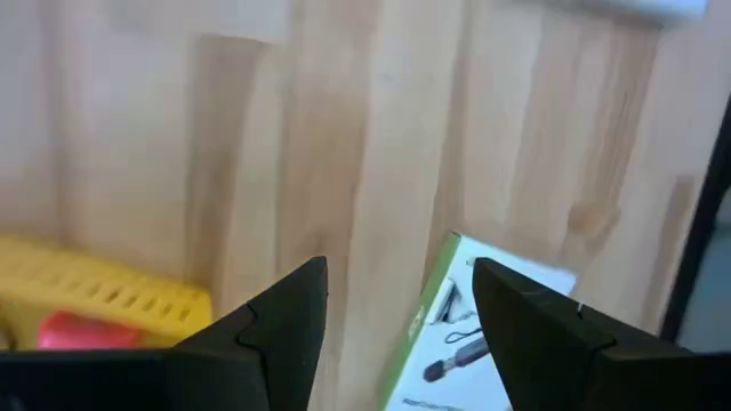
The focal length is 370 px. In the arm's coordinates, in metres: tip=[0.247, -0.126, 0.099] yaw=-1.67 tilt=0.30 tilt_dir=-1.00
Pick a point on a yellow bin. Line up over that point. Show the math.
Yellow bin: pixel (103, 304)
Spot straight below the gripper: (336, 204)
Error right in the picture ≈ -0.124 m
Error up in the picture ≈ -0.039 m
Picture right, in the arm's axes = (cos(yaw), sin(yaw)) = (cos(-1.67), sin(-1.67)) = (-0.099, -0.995)
Picture up, in the arm's axes = (-sin(yaw), cos(yaw)) = (0.995, -0.099)
Move = error right · picture right + error up · picture up = -0.124 · (-0.099, -0.995) + (-0.039) · (0.995, -0.099) = (-0.027, 0.127) m
New position = tip + move = (0.247, -0.126) + (-0.027, 0.127) = (0.220, 0.001) m
Length of the move = √((-0.027)² + 0.127²) = 0.130 m
Lined up already (within 0.02 m)? 0.130 ≥ 0.02, so no
